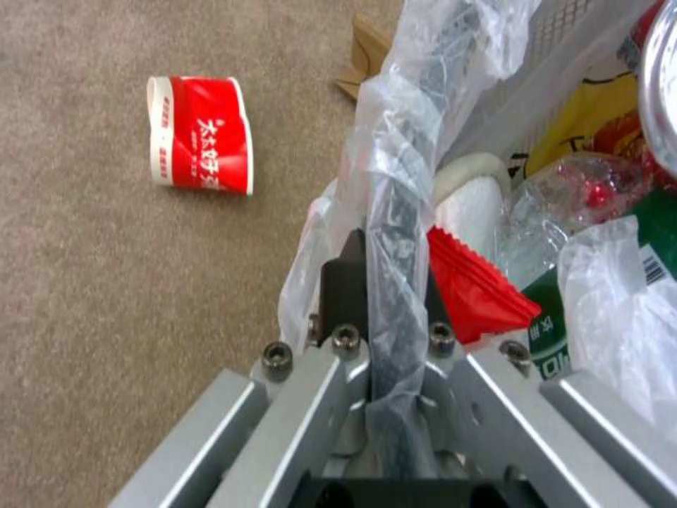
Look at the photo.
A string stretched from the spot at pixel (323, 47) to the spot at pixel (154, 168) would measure 30 cm.
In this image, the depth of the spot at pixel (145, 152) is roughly 42 cm.
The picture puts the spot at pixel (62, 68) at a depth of 45 cm.
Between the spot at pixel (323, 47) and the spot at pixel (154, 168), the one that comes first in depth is the spot at pixel (154, 168).
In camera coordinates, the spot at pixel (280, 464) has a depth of 6 cm.
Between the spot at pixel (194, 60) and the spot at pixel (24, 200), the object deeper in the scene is the spot at pixel (194, 60).
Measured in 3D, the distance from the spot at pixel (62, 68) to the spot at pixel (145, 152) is 16 cm.
